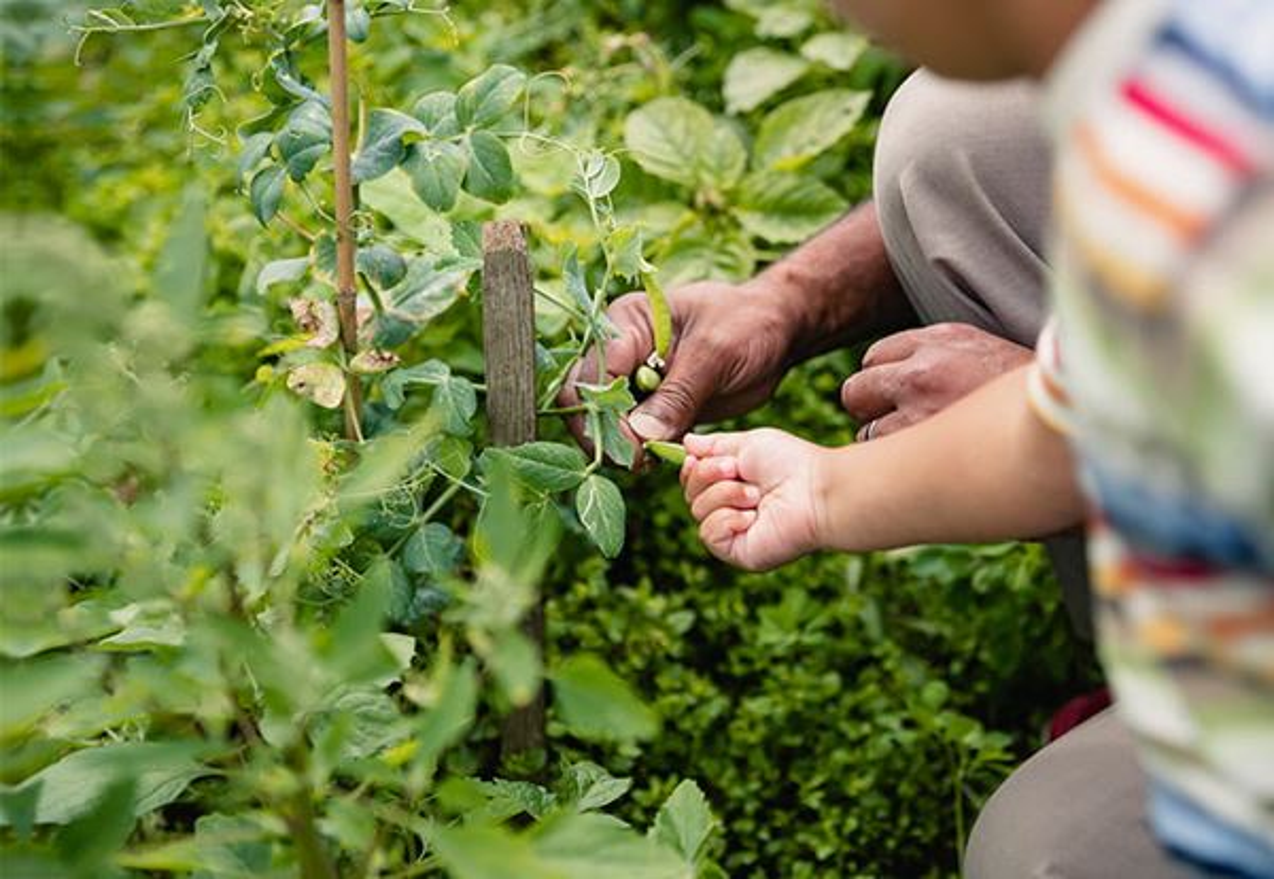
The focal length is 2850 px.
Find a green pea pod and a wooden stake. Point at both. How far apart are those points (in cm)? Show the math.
Green pea pod: pixel (659, 315), depth ~ 184.2 cm
Wooden stake: pixel (512, 408), depth ~ 179.5 cm
Difference across the image ~ 11.1 cm
Depth difference = 184.2 - 179.5 = 4.7 cm
Straight-line distance = sqrt(difference across the image**2 + depth difference**2) = sqrt(11.1**2 + 4.7**2) = 12.1 cm
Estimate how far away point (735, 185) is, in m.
2.361
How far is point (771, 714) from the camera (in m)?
2.031
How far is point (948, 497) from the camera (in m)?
1.486
